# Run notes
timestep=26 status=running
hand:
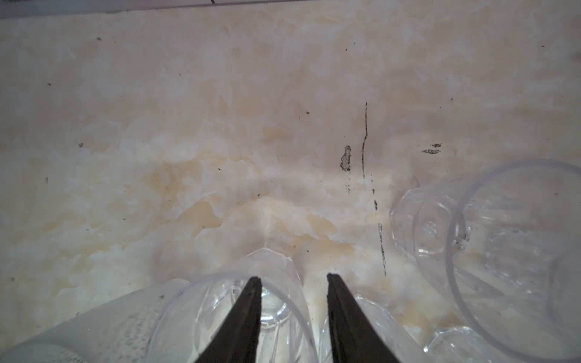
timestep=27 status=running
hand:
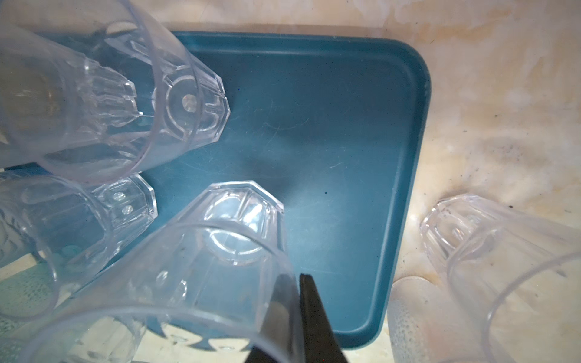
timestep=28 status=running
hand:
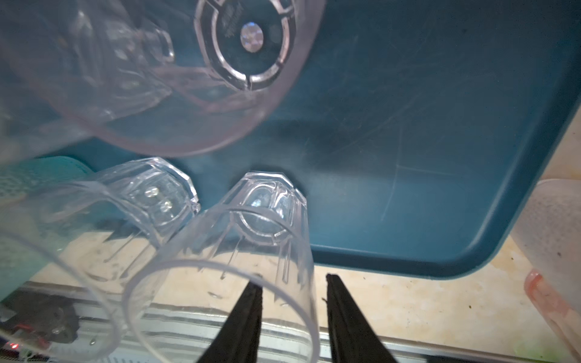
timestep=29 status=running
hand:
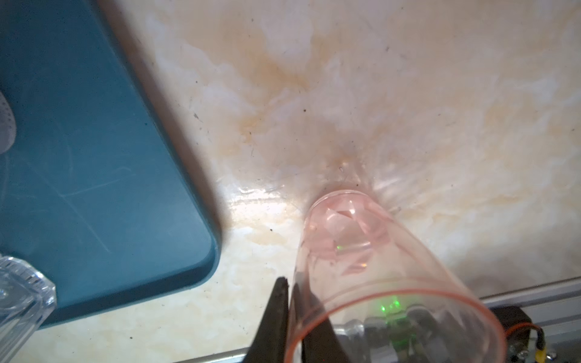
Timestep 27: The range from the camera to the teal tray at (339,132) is seven inches.
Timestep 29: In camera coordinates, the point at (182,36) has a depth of four inches.
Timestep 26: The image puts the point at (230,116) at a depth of eight inches.
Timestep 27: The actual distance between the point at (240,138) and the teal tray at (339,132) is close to three inches.
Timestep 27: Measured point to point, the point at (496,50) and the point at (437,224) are five inches apart.
